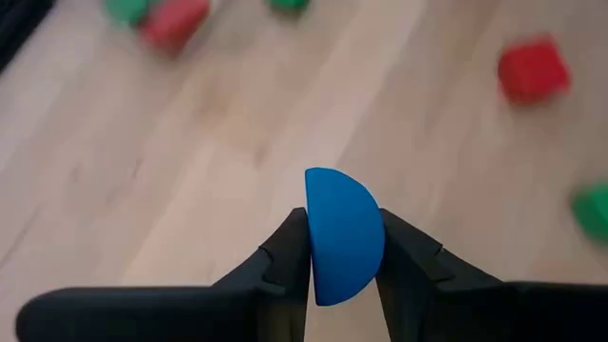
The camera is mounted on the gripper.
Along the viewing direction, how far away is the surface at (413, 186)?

Roughly 0.210 m.

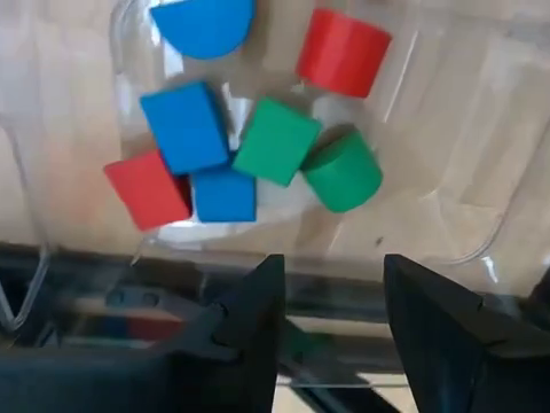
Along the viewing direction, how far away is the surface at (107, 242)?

Roughly 0.231 m.

